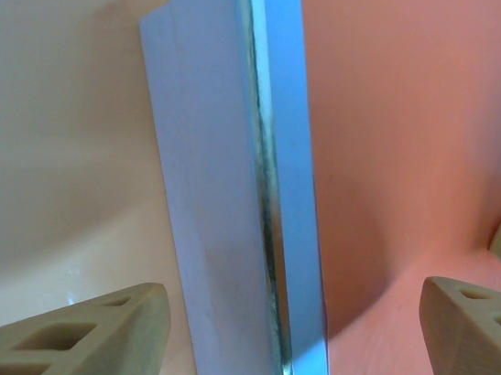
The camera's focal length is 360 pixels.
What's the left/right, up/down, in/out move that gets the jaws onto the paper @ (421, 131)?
1.4 inches right; 1.5 inches up; 0.9 inches forward.
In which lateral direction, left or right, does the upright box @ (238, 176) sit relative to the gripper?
Left.
